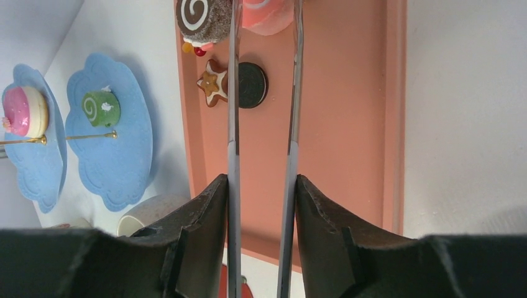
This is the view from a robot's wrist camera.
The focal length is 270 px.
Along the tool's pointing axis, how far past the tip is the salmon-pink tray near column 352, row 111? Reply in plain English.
The forward distance from the fingertips along the gripper's axis to the salmon-pink tray near column 352, row 111 is 3.6 inches.
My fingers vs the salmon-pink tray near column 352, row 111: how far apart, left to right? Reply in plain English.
Relative to the jaws, the side-to-side position of the salmon-pink tray near column 352, row 111 is 3.1 inches right.
